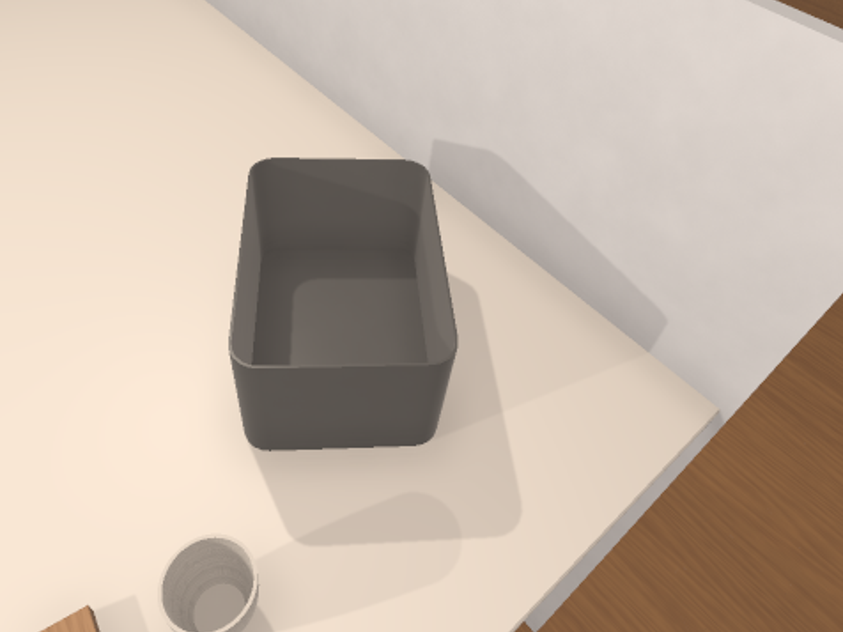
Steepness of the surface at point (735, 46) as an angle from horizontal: 90°
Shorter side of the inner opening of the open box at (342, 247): 6.7in
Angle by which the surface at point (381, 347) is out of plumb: 90°
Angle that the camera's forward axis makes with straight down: 38°
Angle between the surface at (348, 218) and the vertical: 0°
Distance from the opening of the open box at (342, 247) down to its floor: 5.0in
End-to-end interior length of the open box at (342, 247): 9.5in
